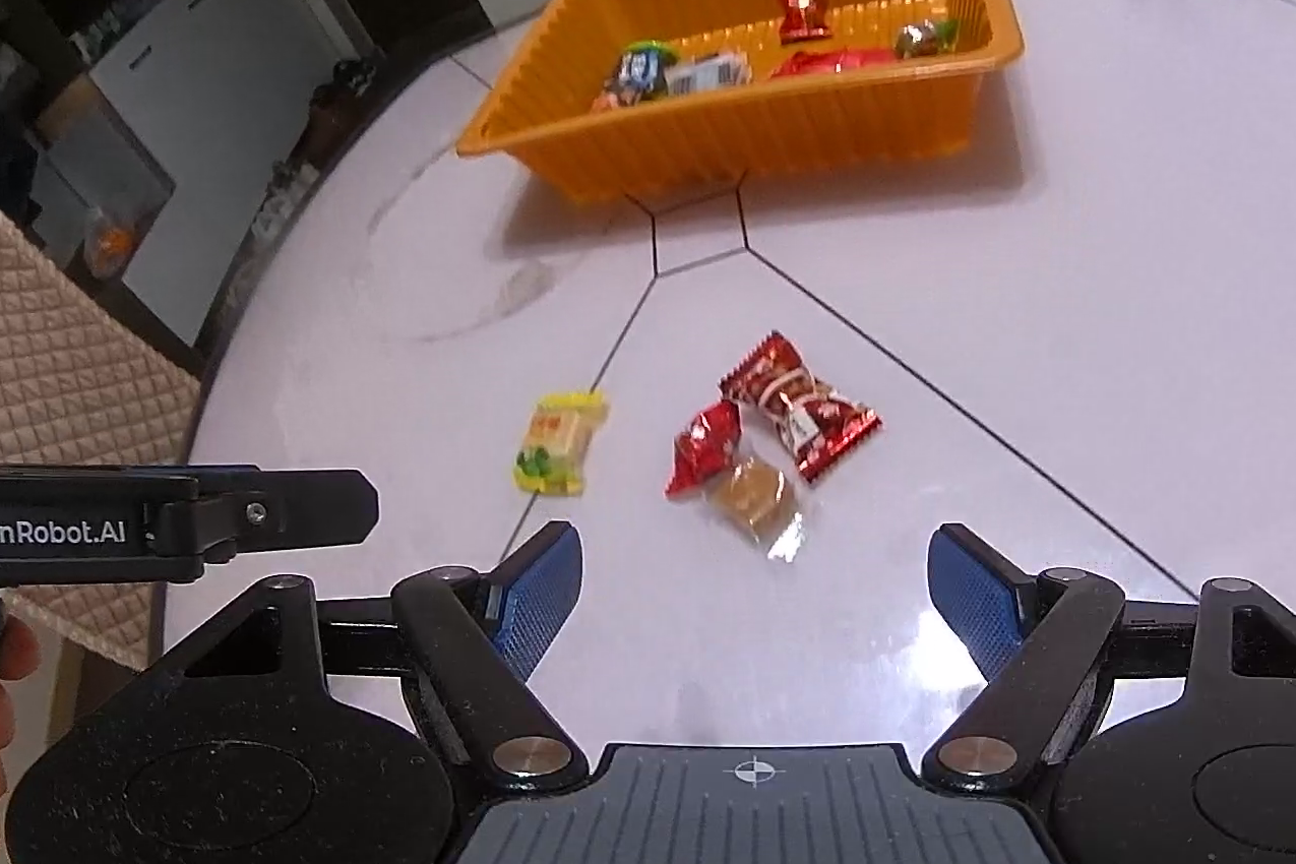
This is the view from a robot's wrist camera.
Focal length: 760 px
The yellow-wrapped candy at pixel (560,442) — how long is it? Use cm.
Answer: 4.5 cm
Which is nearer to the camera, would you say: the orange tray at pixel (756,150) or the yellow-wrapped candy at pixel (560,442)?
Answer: The yellow-wrapped candy
